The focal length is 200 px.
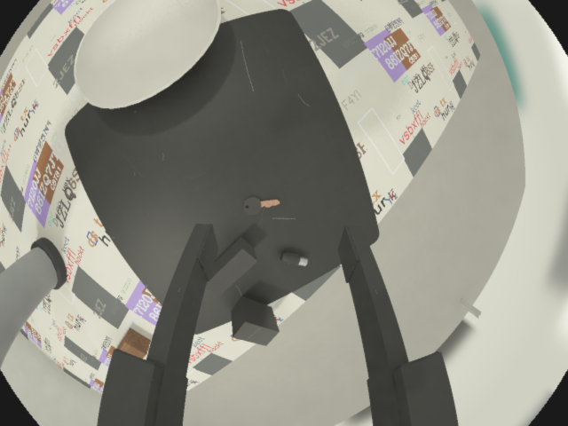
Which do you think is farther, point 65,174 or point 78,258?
point 78,258

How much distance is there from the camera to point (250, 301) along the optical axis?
0.861 feet

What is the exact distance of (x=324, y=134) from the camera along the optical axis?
231mm

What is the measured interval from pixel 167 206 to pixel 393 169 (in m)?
0.315

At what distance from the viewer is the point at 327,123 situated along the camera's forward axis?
22.8cm

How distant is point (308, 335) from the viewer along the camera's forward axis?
1.191 metres

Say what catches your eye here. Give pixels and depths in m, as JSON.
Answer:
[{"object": "key", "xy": [257, 204], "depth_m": 0.230}, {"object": "block", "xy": [253, 321], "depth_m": 0.223}, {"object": "bowl", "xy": [145, 51], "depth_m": 0.143}, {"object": "plug", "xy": [293, 259], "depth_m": 0.250}]

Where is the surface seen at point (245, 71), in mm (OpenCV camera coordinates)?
(-44, -161, 188)

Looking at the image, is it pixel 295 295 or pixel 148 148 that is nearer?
pixel 148 148

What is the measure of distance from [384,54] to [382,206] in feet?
0.807

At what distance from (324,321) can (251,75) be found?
136.0cm

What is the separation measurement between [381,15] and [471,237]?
2421 mm

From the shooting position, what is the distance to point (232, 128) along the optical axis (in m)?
0.204

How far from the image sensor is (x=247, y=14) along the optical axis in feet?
0.535

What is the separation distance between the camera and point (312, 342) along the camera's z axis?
1.226 meters

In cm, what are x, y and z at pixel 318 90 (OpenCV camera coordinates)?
(4.2, -15.1, 21.3)

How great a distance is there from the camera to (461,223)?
1376 millimetres

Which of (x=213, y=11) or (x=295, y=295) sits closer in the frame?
(x=213, y=11)
